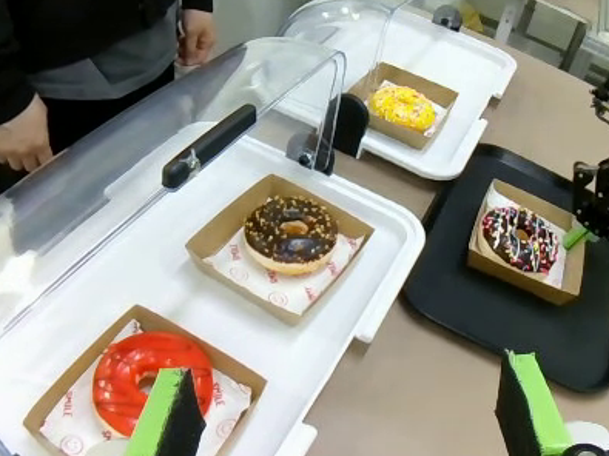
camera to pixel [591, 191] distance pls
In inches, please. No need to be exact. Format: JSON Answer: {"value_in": 23}
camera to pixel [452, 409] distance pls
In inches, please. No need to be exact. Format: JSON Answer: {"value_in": 18}
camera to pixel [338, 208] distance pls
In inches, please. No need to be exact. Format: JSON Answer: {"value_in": 24}
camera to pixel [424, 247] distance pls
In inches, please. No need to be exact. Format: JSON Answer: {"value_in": 24}
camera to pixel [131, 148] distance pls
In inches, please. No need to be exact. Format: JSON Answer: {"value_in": 14}
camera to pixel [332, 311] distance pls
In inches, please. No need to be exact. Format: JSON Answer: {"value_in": 20}
